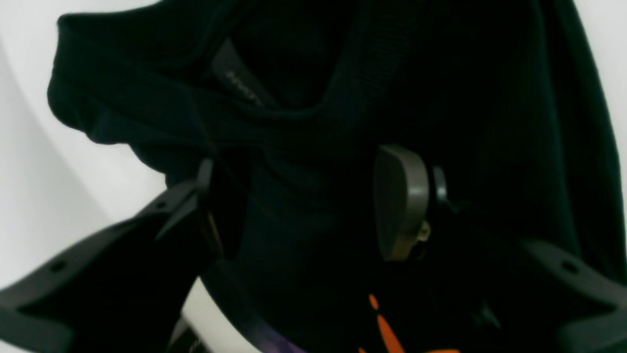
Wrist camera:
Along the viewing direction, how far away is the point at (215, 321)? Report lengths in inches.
That's 10.7 inches.
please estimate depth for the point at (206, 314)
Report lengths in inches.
10.8 inches, roughly.
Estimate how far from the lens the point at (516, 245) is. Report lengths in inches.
That's 2.3 inches.
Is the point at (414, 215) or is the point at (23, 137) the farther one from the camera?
The point at (23, 137) is the more distant one.
